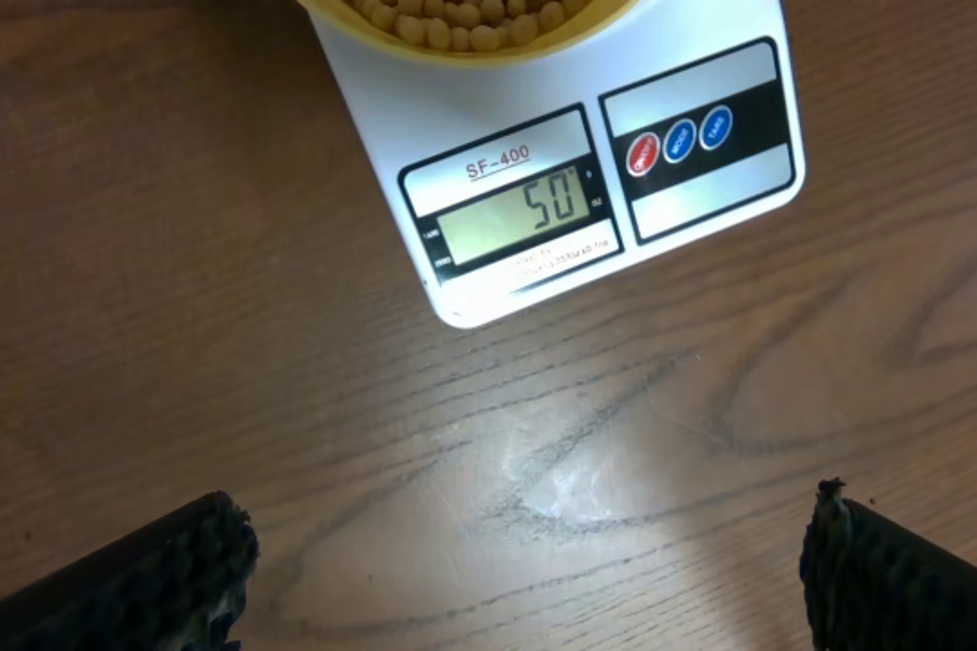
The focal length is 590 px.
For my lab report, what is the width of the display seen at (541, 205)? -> 0.7 inches
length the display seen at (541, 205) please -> 2.0 inches
